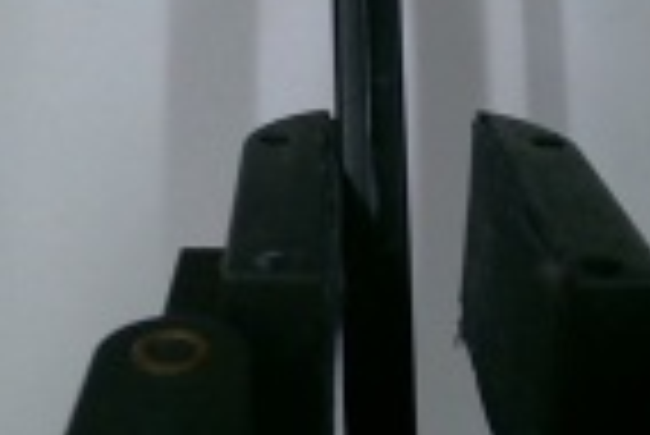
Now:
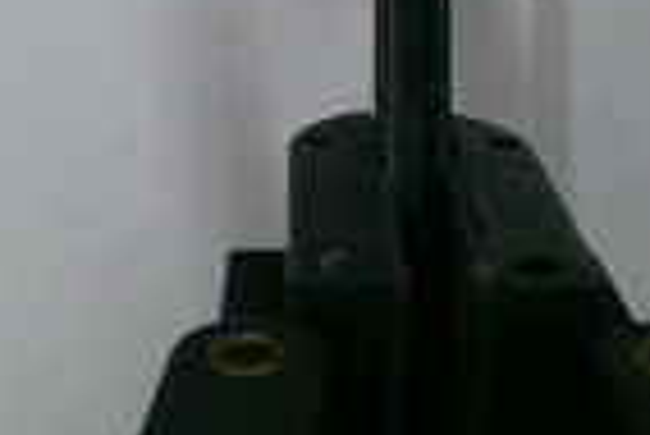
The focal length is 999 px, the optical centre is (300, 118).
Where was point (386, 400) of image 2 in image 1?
on the gripper
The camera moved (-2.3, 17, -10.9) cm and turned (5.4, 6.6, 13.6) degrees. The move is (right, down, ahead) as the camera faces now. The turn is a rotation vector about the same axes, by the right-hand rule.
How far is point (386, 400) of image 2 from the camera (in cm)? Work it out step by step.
In image 1: it moves with the camera, so can't triangulate
Depth ≈ 7.7 cm
